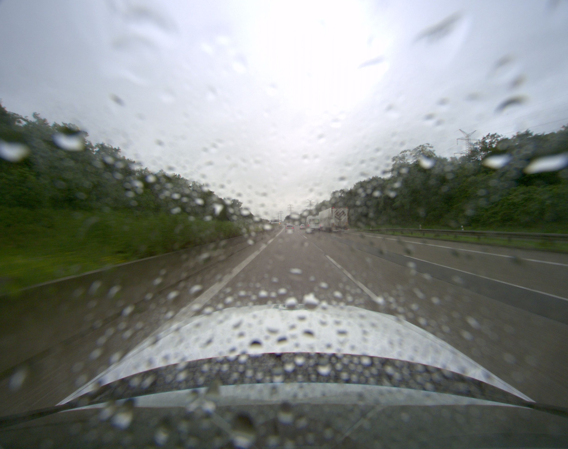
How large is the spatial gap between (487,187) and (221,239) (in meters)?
39.6

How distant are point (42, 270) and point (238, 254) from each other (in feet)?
26.4

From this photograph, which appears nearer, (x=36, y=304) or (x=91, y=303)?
(x=36, y=304)

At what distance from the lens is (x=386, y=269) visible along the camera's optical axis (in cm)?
684

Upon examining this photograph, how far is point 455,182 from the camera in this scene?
37117 mm

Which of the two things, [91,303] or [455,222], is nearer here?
[91,303]

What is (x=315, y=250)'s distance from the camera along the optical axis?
12.1m

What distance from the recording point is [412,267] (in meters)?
7.17

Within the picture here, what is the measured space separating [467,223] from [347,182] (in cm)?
1906

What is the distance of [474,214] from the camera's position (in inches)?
1207

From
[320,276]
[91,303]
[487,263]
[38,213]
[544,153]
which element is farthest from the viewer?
[544,153]

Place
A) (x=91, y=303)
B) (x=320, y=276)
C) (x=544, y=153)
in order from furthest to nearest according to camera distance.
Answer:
(x=544, y=153), (x=320, y=276), (x=91, y=303)

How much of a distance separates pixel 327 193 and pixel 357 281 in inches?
1073

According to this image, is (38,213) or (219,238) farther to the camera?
(38,213)

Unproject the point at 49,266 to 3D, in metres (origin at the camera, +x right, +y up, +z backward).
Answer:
(-3.20, -0.58, -2.84)

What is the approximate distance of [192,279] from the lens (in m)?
5.99

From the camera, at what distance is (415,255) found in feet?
31.3

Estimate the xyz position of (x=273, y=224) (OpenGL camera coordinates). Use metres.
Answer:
(-3.15, -0.24, -46.38)

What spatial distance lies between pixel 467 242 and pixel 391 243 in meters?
5.16

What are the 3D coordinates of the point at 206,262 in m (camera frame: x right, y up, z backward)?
(-2.95, -1.38, -7.64)

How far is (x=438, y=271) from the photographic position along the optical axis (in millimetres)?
6539

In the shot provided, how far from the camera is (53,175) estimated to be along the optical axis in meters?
31.8

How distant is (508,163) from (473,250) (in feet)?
119
